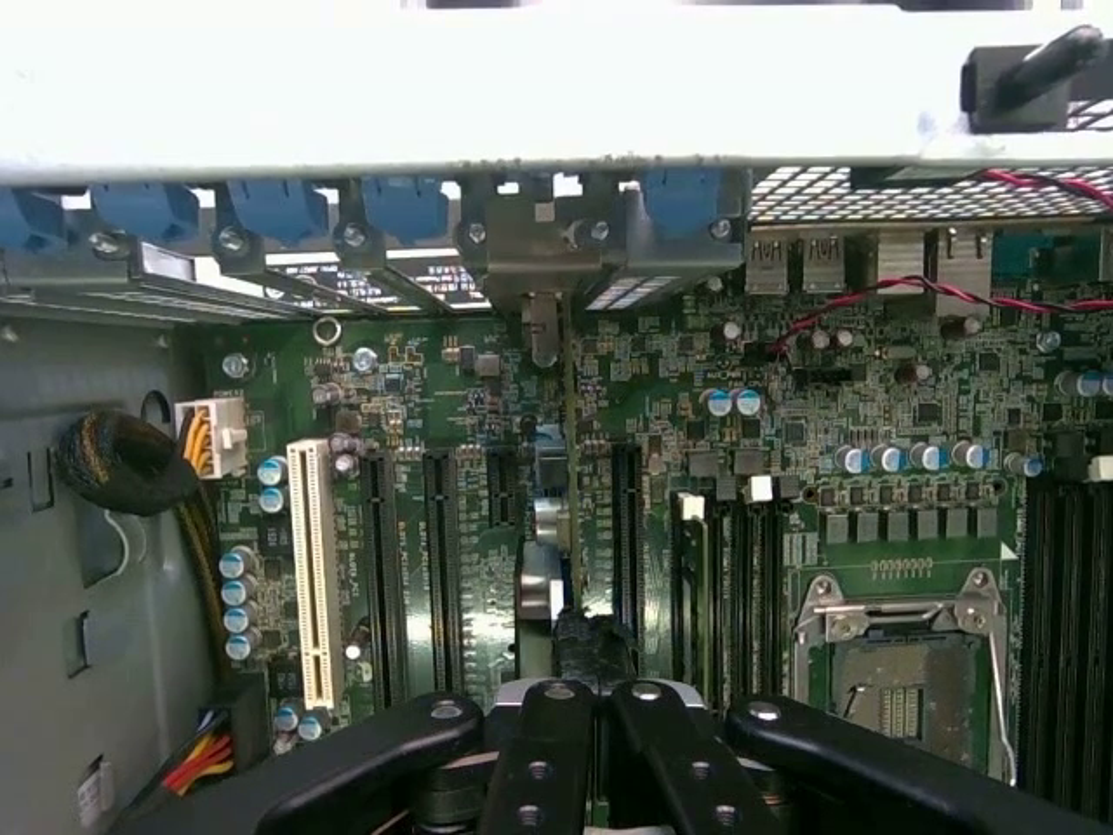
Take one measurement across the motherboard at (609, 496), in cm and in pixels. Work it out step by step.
Physical size ≈ 27.9 cm
Edges: (217, 482), (1031, 513)
Apparent size = √((1031 - 217)² + (513 - 482)²) = 815 px
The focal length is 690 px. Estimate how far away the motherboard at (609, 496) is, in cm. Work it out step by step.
Depth = focal length × physical size / apparent size = 690 × 27.9 / 815 = 23.6 cm
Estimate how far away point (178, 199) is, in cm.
10.4
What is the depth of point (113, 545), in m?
0.185
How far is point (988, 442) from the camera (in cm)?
23.5
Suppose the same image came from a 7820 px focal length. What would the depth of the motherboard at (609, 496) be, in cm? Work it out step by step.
Depth = focal length × physical size / apparent size = 7820 × 27.9 / 815 = 267.7 cm
